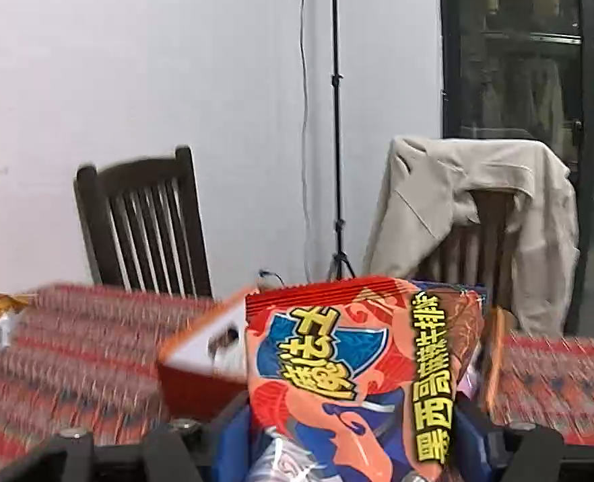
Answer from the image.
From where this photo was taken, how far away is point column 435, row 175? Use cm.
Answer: 124.7
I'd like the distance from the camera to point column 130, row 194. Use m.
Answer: 1.138
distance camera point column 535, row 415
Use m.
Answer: 0.442
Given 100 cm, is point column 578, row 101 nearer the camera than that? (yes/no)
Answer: no
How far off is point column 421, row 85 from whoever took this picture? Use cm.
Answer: 181.4
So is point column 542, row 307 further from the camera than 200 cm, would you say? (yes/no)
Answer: no
